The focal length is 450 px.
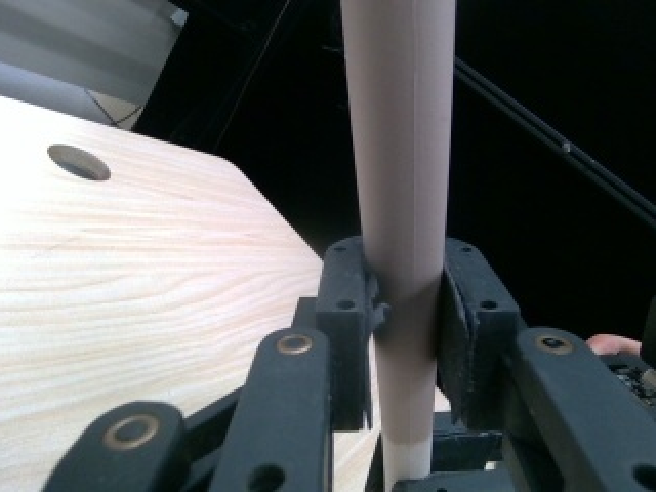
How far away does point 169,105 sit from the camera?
129.8cm

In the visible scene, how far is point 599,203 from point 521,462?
108.8 centimetres

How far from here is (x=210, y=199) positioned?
487 millimetres

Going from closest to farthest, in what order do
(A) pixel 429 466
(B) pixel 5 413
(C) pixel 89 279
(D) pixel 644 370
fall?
(A) pixel 429 466 → (D) pixel 644 370 → (B) pixel 5 413 → (C) pixel 89 279

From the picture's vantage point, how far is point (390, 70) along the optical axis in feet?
0.227

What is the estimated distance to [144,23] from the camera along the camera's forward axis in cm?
145.7

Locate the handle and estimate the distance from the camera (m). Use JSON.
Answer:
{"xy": [400, 206], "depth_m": 0.080}

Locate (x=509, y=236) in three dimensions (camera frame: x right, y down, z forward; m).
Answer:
(0.449, -0.023, 1.073)

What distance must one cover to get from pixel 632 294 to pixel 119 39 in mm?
1618

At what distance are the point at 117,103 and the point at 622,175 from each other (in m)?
1.654

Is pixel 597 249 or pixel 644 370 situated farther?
pixel 597 249

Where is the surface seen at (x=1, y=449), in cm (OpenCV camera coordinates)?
(-13.4, 8.4, 19.0)

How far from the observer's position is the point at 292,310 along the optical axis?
41.7cm

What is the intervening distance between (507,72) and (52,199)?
40.90 inches

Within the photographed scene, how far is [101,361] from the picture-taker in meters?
0.252

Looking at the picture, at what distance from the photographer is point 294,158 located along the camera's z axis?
1.370 meters

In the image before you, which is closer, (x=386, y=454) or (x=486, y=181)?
(x=386, y=454)

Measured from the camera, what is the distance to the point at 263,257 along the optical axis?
466 millimetres
